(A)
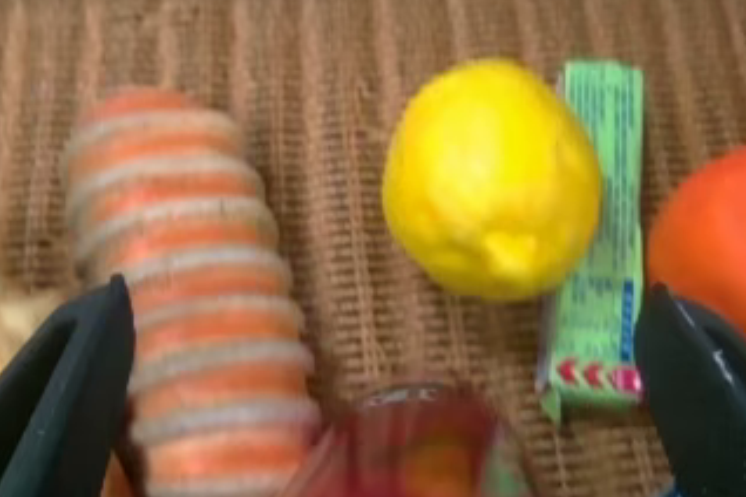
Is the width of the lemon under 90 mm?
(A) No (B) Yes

B

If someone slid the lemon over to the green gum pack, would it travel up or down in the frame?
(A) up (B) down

B

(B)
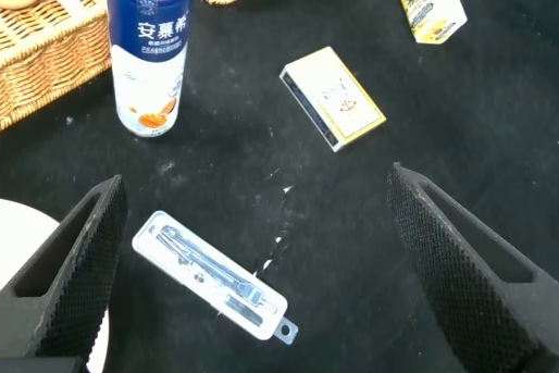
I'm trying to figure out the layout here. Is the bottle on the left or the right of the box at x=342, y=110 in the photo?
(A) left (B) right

A

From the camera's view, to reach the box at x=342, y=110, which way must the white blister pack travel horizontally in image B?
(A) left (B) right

B

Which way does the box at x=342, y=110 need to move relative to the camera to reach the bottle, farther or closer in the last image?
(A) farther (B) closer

B

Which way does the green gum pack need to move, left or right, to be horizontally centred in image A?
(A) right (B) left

B

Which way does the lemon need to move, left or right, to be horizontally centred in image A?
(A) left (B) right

A

